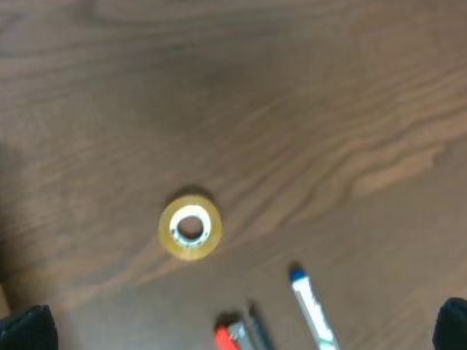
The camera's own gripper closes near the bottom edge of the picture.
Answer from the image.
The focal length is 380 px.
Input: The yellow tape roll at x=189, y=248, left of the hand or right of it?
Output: Left for the yellow tape roll at x=189, y=248.
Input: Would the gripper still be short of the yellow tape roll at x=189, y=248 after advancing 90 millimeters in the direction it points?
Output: yep
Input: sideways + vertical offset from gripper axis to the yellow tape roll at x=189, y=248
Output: Shift 40 millimeters left and 106 millimeters down.
